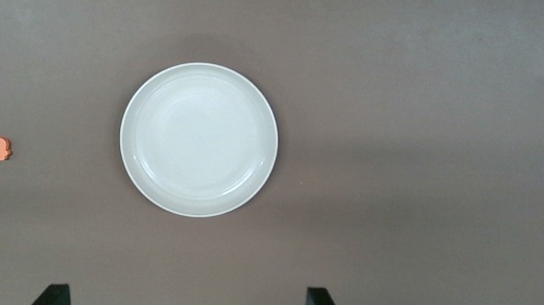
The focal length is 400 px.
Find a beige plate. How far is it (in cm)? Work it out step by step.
Position in the image: (200, 139)
Endpoints: (119, 139), (278, 139)
Span in pixels = 278 - 119 = 159 px
Physical span ≈ 20.0 cm
Distance from the camera = focal length × physical span / span in pixels = 400 × 20.0 / 159 = 50.3 cm
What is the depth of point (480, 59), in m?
0.510
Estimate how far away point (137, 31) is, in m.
0.501
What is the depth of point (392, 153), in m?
0.533
